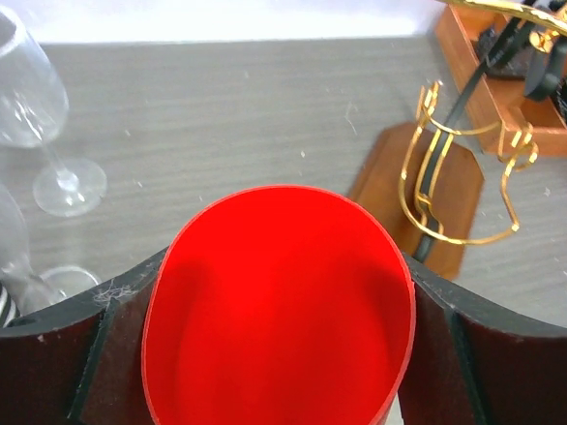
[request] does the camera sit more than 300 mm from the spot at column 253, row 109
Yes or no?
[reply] Yes
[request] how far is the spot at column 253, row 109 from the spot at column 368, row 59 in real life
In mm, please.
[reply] Around 204 mm
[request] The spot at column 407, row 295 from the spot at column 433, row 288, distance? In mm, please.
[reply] Around 10 mm
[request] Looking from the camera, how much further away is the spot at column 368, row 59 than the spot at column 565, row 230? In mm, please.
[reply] Around 108 mm
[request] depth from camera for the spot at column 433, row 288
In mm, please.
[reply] Around 100 mm
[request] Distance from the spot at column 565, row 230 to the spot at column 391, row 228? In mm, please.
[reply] Around 231 mm
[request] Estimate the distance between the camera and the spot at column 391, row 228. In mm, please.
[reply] Around 395 mm
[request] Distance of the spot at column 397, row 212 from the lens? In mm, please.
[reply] Around 406 mm
